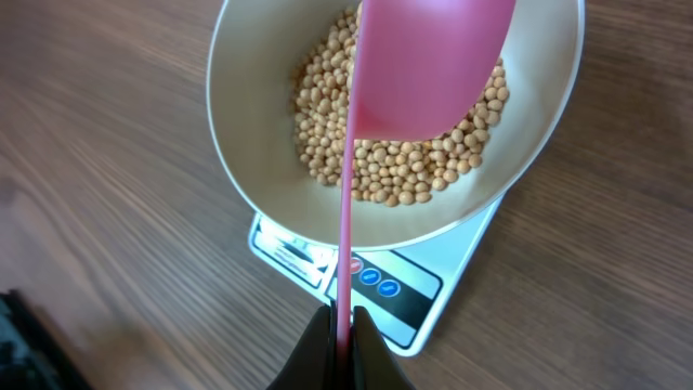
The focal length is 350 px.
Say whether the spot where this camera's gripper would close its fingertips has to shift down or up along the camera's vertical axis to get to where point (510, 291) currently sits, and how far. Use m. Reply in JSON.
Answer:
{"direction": "down", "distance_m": 0.024}

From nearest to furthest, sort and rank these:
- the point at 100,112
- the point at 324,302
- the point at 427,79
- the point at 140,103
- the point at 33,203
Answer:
the point at 427,79 < the point at 324,302 < the point at 140,103 < the point at 100,112 < the point at 33,203

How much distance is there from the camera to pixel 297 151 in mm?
217

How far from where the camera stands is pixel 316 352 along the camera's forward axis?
0.067 meters

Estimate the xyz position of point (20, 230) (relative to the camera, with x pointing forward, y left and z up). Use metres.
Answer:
(0.458, 0.425, -0.047)

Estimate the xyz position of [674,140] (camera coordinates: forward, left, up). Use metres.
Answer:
(0.182, -0.174, 0.028)

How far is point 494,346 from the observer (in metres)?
0.214

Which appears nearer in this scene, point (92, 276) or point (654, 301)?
point (654, 301)

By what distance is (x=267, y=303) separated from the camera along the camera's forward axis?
0.936 ft

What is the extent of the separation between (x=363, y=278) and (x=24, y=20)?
58.7 cm

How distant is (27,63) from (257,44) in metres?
0.470

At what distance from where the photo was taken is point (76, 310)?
1.304 ft

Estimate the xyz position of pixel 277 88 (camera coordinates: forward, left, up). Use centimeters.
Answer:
(21.7, 4.0, 6.6)

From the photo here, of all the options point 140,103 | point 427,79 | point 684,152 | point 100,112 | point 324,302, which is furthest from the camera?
point 100,112

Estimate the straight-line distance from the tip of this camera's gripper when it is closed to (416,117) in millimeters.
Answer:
68

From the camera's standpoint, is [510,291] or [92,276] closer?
[510,291]

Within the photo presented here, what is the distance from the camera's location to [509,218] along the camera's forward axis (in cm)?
21.3

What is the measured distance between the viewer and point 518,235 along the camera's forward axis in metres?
0.211

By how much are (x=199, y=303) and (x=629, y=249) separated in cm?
32.1

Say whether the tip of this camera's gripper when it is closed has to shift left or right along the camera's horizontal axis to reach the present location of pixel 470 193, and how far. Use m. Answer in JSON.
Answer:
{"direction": "right", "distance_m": 0.061}

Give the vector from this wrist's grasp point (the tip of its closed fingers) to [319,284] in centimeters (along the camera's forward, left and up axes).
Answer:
(15.4, 1.6, -2.9)

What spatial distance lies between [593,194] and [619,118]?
1.73 inches

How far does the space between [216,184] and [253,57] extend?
0.148 metres

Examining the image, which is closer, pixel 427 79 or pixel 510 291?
pixel 427 79

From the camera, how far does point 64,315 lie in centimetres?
40.7

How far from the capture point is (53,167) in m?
0.430

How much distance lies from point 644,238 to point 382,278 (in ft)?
0.475
